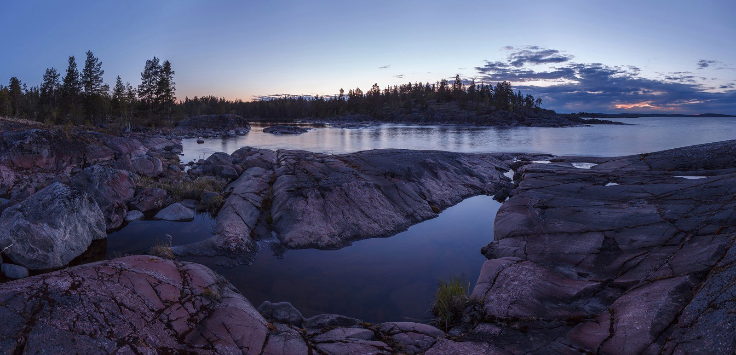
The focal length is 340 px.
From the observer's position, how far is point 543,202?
11.0 meters

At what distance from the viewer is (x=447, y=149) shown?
1660 inches

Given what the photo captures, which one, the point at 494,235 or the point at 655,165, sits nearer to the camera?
the point at 494,235

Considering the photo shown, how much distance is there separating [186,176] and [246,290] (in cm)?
1367

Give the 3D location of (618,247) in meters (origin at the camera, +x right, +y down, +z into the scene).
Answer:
(5.70, 1.60, 7.64)

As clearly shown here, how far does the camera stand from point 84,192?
983cm

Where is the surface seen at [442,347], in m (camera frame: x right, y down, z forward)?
(1.15, 2.61, 5.14)

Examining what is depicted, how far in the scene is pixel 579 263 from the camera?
7.58 metres

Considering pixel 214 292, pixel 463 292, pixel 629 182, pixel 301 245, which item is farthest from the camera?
pixel 629 182

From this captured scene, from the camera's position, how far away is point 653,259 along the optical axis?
6.74 m

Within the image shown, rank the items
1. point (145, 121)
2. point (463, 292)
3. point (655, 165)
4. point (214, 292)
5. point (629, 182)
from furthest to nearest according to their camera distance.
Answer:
point (145, 121) > point (655, 165) > point (629, 182) > point (463, 292) > point (214, 292)

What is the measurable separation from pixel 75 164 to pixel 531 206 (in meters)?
22.9

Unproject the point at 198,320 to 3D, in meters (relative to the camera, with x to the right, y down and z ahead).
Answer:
(-2.57, 2.17, 5.09)

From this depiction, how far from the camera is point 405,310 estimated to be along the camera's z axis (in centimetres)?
736

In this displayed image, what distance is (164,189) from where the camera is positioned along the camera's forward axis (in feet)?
49.1

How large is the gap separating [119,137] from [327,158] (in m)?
19.9

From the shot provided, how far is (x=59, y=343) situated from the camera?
3.81 metres

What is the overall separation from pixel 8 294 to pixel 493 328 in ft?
22.7

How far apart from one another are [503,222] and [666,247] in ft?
13.5

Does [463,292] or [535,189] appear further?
[535,189]

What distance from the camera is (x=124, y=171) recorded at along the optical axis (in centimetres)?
1454

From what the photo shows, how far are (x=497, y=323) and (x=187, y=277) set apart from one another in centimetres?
555

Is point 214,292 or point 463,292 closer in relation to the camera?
point 214,292
